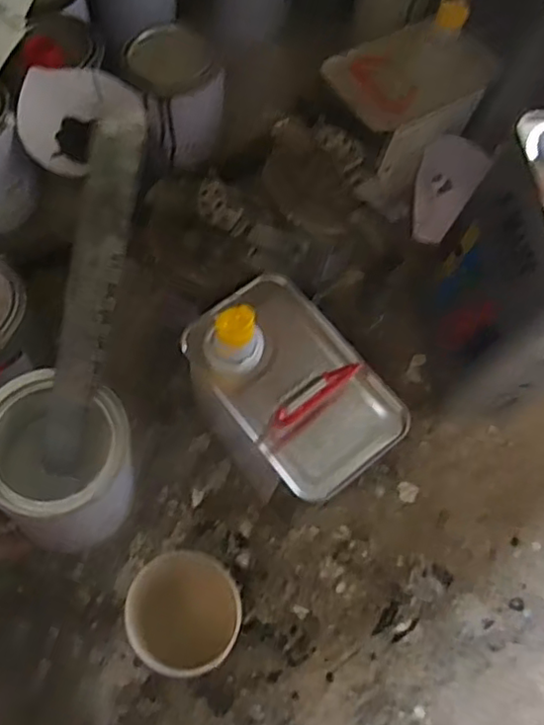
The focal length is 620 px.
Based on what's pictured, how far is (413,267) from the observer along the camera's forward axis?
62.0 cm

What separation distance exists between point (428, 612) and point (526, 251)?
0.335 meters

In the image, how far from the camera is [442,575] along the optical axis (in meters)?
0.624

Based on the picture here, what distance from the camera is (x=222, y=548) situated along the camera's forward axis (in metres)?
0.607

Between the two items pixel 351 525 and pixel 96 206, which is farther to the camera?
pixel 351 525

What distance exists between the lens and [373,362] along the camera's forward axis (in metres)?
0.709

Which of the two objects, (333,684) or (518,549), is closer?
(333,684)

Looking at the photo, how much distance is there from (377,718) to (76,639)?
27.2 cm

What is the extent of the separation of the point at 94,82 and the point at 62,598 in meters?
0.501

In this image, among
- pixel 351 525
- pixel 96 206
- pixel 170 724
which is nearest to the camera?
pixel 96 206

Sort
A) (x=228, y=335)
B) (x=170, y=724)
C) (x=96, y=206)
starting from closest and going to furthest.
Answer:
(x=96, y=206), (x=228, y=335), (x=170, y=724)

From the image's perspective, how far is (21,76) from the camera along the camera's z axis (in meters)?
0.565

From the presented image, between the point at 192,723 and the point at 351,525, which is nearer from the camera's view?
the point at 192,723

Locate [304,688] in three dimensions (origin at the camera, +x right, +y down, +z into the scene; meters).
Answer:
(0.024, 0.286, 0.579)

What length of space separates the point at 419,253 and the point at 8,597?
504mm

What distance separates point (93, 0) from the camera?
2.283 feet

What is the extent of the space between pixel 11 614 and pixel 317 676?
282 mm

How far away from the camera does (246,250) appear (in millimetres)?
564

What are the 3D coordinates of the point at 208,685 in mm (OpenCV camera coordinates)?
(-59, 283, 566)

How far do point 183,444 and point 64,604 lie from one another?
185 mm

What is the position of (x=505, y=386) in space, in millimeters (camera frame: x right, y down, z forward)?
(216, 21, 625)

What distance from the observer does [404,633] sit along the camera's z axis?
601 mm

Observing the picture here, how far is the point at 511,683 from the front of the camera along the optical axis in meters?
0.605
